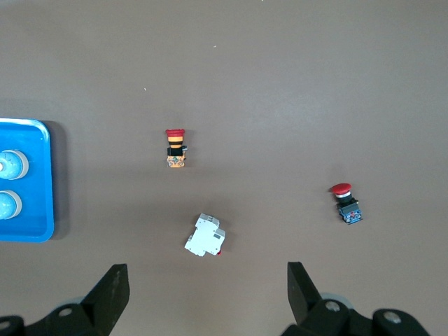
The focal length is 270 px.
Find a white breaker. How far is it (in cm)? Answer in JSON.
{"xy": [205, 236], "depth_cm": 55.8}
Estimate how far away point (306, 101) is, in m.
0.546
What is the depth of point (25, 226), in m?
0.610
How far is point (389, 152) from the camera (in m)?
0.549
